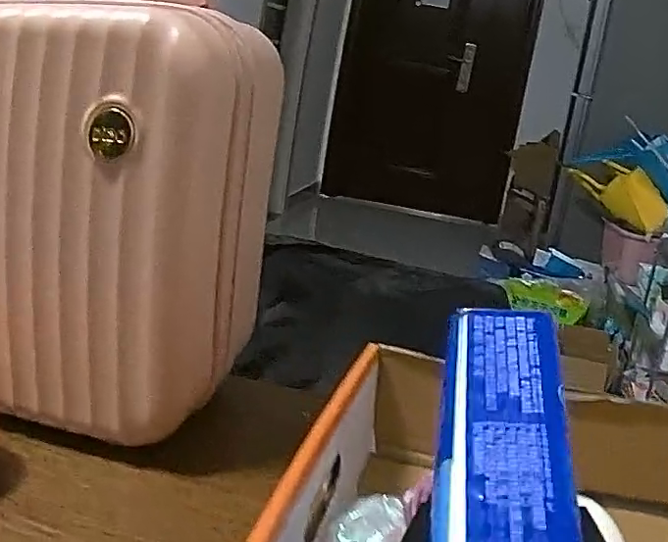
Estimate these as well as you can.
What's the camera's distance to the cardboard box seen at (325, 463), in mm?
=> 311 millimetres
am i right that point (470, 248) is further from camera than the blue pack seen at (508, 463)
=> Yes
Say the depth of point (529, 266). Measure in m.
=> 2.857 metres
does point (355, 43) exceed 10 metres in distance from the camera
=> No
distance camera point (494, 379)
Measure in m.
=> 0.137 metres
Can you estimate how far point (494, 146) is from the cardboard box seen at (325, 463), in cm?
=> 443.2 centimetres
